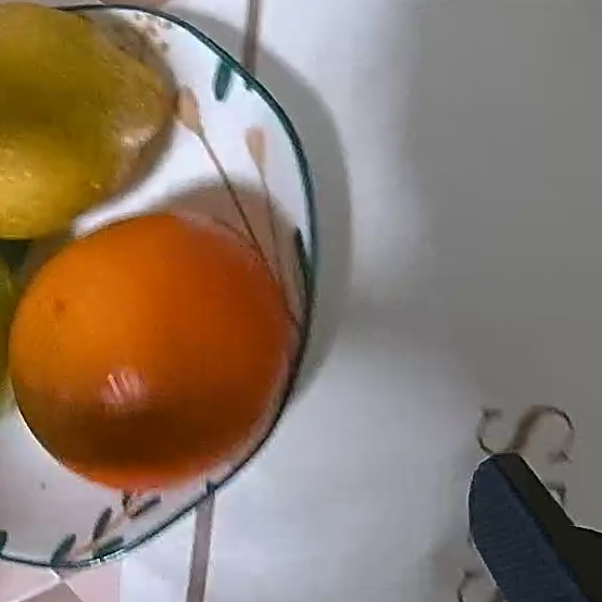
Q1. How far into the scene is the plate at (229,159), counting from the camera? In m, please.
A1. ~0.18 m

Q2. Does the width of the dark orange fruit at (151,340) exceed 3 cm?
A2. Yep

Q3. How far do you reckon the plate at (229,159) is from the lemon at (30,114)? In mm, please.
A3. ~57 mm

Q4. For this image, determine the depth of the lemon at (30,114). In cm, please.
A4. ~14 cm

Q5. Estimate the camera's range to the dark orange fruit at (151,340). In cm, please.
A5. ~13 cm

